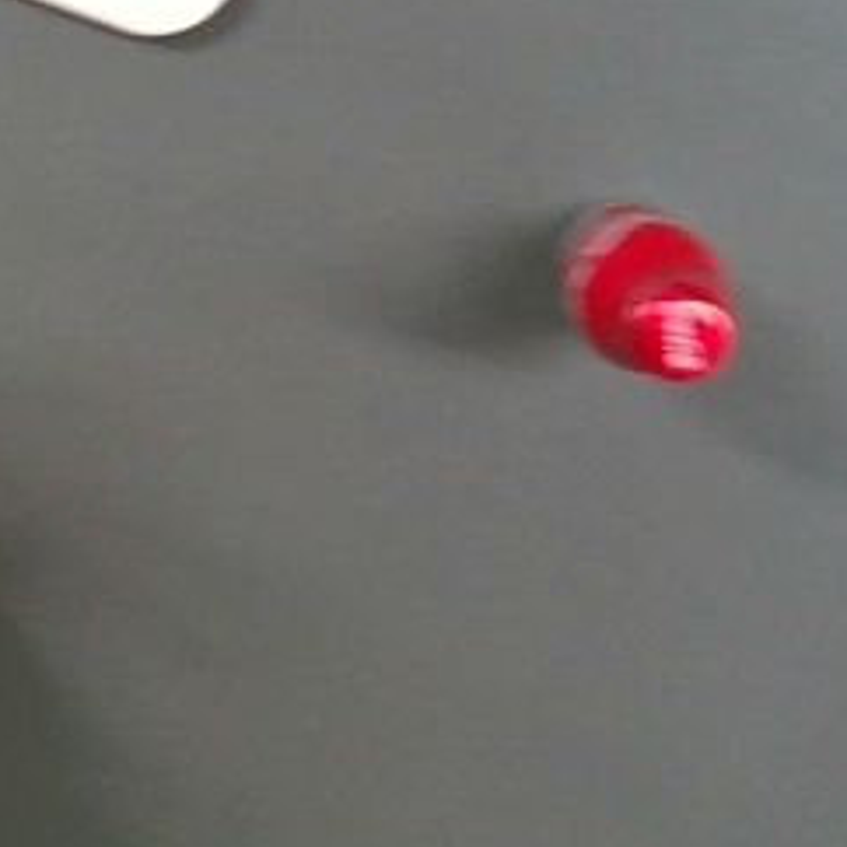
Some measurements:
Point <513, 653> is 0.0cm above the table.
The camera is 58.1cm above the table.
